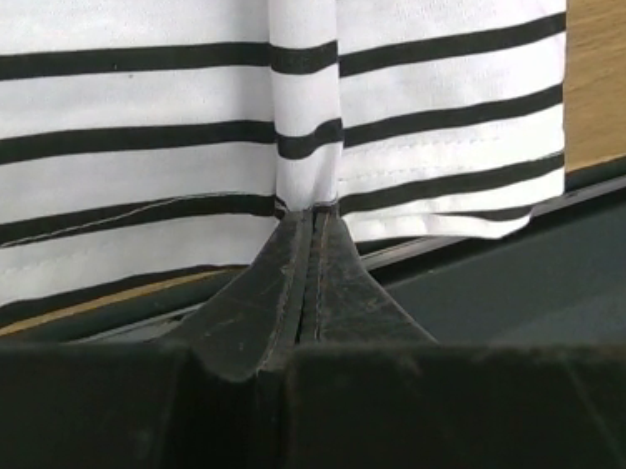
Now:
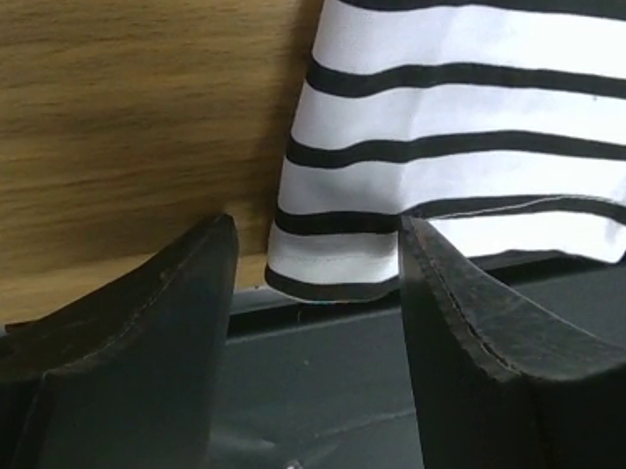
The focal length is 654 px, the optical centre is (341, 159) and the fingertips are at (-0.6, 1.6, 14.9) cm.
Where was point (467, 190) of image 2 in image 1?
[23, 210]
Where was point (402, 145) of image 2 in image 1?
out of view
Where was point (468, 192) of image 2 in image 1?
[26, 212]
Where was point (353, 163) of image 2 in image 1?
out of view
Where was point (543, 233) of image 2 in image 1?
[179, 247]
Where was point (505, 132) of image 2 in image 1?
[38, 134]
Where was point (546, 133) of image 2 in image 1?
[95, 128]
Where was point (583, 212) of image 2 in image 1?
[219, 212]
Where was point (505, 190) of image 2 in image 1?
[79, 204]
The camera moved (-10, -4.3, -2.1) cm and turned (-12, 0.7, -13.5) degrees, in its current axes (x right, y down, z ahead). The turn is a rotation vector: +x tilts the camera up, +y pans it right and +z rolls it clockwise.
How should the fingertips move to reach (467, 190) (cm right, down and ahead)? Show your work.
In image 1: (23, 210)
Lens distortion: small
Without the rotation = (23, 210) rotated by (12, -0.7, 13.5) degrees = (20, -5)
Disparity in x = 20 - 467 = -447 px
Pixels from centre = 20 - 341 = -321 px
Depth = (focal length * move right - pixels from centre * move ahead) / disparity = (654 * (-10) - (-321) * (-2.1)) / (-447) = (-6540 - 674.1) / (-447) = -7214.1 / (-447) = 16.1 cm
Right of the camera = (x - centre x) * depth / focal length = (467 - 341) * 16.1 / 654 = 3.1 cm
Down from the camera = (y - centre y) * depth / focal length = (190 - 159) * 16.1 / 654 = 0.8 cm
Offset = (right, down, depth) - fingertips = (3.1, 0.8, 16.1) - (-0.6, 1.6, 14.9) = (3.7, -0.8, 1.2) cm
Would the fingertips close on that exact spot? maybe
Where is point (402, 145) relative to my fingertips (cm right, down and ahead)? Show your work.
In image 1: out of view, so can't triangulate
Depth by eye ~ 14.3 cm
Right of the camera = (x - centre x) * depth / focal length = (402 - 341) * 14.3 / 654 = 1.3 cm
Down from the camera = (y - centre y) * depth / focal length = (145 - 159) * 14.3 / 654 = -0.3 cm
Offset = (right, down, depth) - fingertips = (1.3, -0.3, 14.3) - (-0.6, 1.6, 14.9) = (1.9, -1.9, -0.6) cm
Would the fingertips close on that exact spot? maybe
